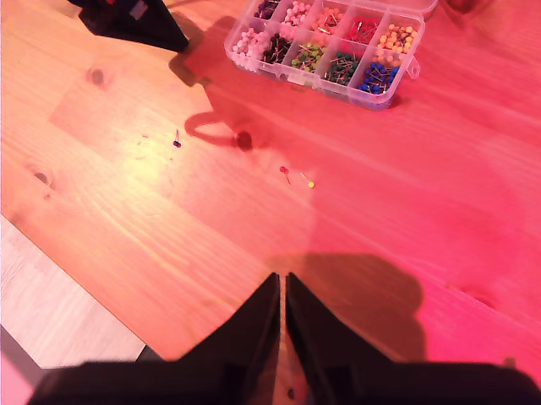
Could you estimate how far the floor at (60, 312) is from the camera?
1.075 metres

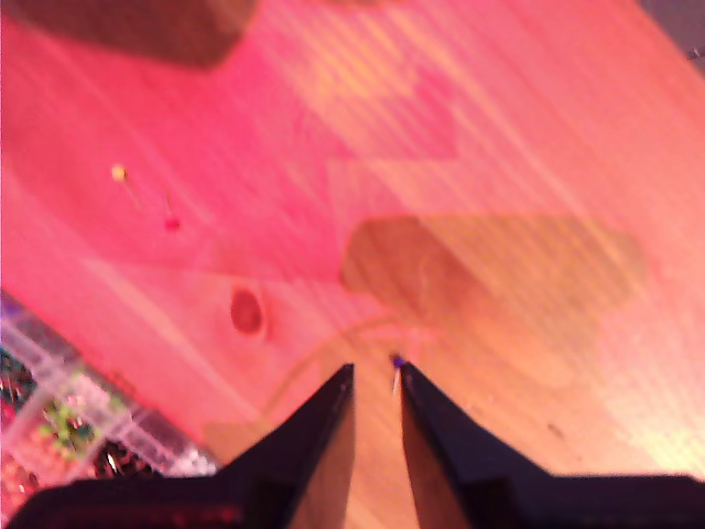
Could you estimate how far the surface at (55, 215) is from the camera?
0.169 metres

